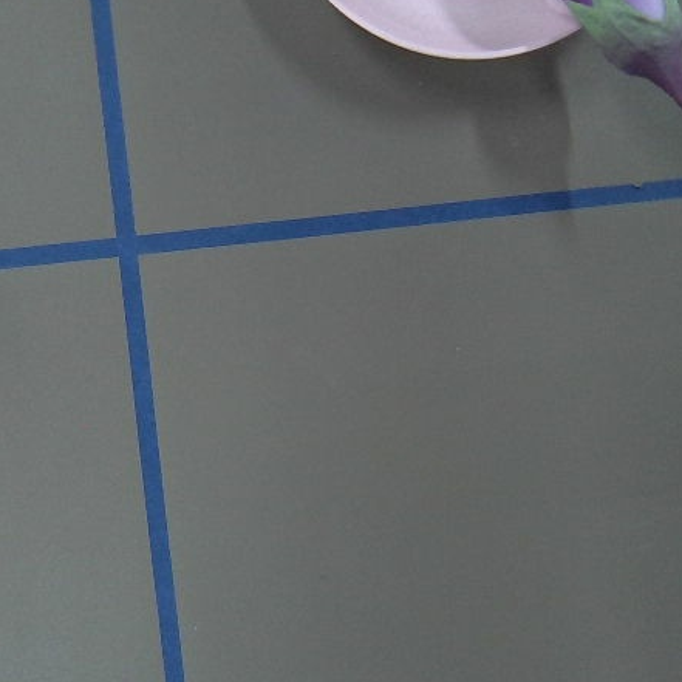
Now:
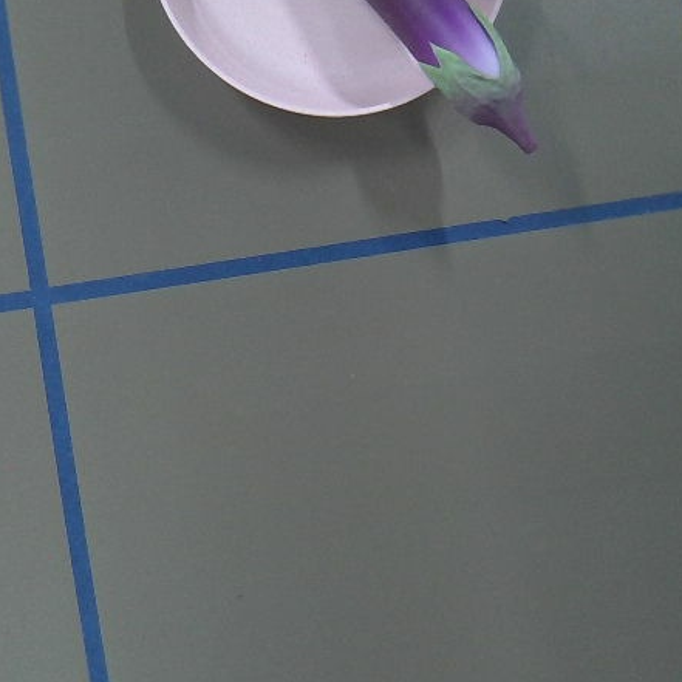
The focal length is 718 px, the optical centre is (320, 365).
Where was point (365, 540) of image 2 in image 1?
[461, 526]
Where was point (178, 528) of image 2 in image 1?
[262, 501]
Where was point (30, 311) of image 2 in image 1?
[115, 261]
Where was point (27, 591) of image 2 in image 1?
[100, 558]
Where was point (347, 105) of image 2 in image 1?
[474, 47]
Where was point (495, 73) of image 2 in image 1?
[659, 15]
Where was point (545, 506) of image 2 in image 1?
[658, 501]
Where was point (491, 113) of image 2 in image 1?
[647, 61]
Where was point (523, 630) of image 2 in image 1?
[624, 631]
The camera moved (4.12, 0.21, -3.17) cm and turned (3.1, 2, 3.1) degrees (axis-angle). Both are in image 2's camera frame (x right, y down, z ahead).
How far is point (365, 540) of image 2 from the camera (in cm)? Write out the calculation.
Match in image 1: (461, 526)
Lens distortion: small
Corrected for the turn = (461, 526) rotated by (-3.1, -2, -3.1) degrees = (446, 559)
Parallax in x = 446 - 365 = 81 px
Pixels from centre = 446 - 320 = 126 px
Depth = (focal length * move right - pixels from centre * move ahead) / parallax = (718 * 4.12 - 126 * (-3.17)) / 81 = (2958.16 - (-399.42)) / 81 = 3357.58 / 81 = 41.5 cm
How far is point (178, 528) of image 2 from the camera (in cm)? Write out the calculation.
Match in image 1: (262, 501)
Lens distortion: small
Corrected for the turn = (262, 501) rotated by (-3.1, -2, -3.1) degrees = (244, 546)
Parallax in x = 244 - 178 = 66 px
Pixels from centre = 244 - 320 = -76 px
Depth = (focal length * move right - pixels from centre * move ahead) / parallax = (718 * 4.12 - (-76) * (-3.17)) / 66 = (2958.16 - 240.92) / 66 = 2717.24 / 66 = 41.2 cm
